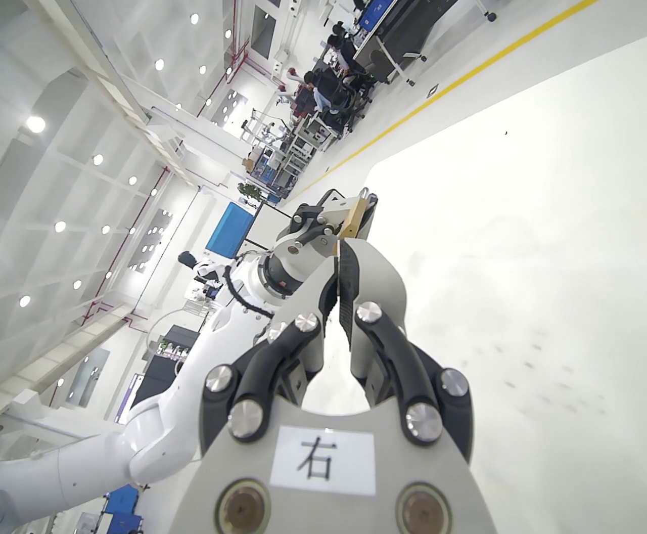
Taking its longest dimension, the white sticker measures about 2.5 cm.
